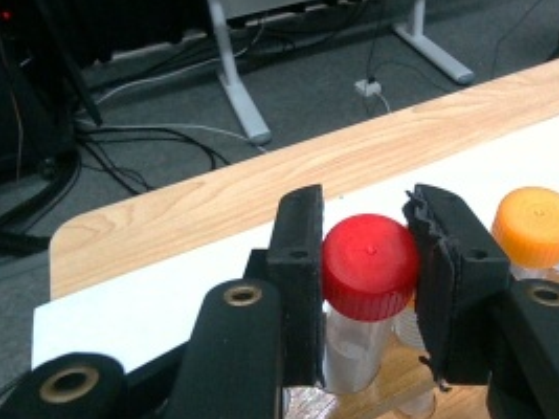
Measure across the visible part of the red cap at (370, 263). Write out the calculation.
Real span: about 2.4 cm
Opposite edges: (370, 214), (370, 321)
Span in the image = 321 - 214 = 107 px
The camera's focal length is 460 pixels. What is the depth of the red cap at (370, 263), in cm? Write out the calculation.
Depth = focal length * real span / span in the image = 460 * 2.4 / 107 = 10.3 cm
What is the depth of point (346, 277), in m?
0.089
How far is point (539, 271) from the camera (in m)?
0.124
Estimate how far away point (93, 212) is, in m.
0.343
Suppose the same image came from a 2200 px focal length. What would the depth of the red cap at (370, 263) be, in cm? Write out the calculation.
Depth = focal length * real span / span in the image = 2200 * 2.4 / 107 = 49.3 cm
